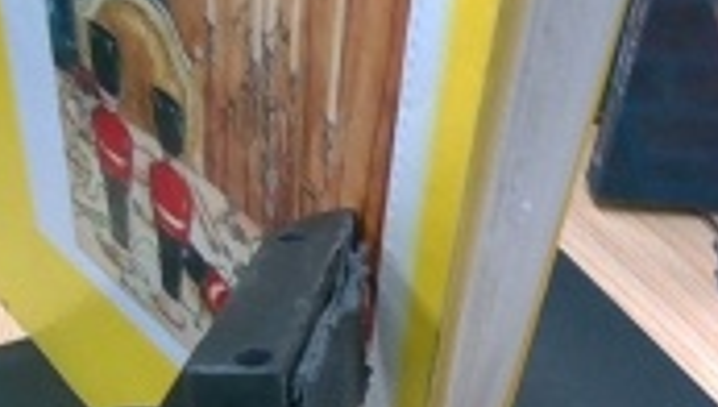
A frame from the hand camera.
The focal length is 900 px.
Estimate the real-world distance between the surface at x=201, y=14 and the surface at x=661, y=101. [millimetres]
That's roughly 218 mm.
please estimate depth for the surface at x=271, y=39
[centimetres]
Roughly 11.8 cm.
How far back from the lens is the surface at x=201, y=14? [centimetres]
About 12.9 cm.
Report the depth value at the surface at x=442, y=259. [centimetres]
Close to 9.9 cm.
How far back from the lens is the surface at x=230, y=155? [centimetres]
Depth: 13.5 cm.
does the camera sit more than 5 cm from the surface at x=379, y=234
Yes
